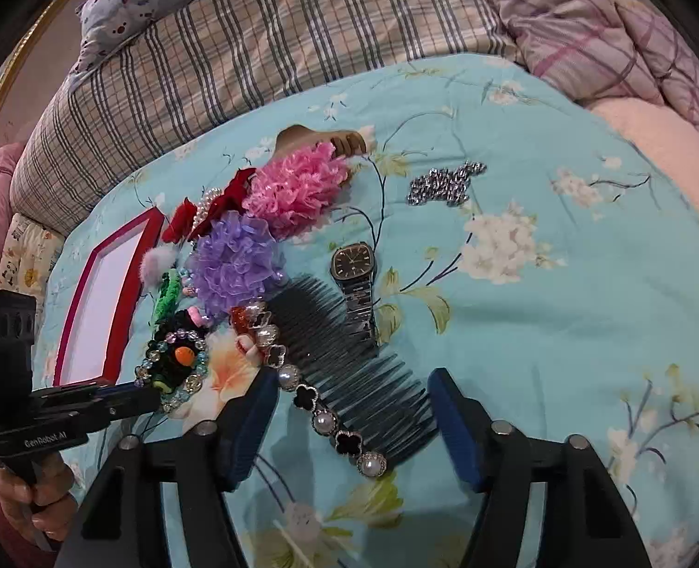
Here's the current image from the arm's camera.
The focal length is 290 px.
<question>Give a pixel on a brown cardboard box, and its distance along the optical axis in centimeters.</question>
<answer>No brown cardboard box in this image.</answer>
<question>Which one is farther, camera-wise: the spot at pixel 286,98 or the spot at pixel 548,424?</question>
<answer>The spot at pixel 286,98.</answer>
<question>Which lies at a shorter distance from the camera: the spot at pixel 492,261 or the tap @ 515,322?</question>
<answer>Not in view.</answer>
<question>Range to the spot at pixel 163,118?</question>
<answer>40.9 cm.</answer>
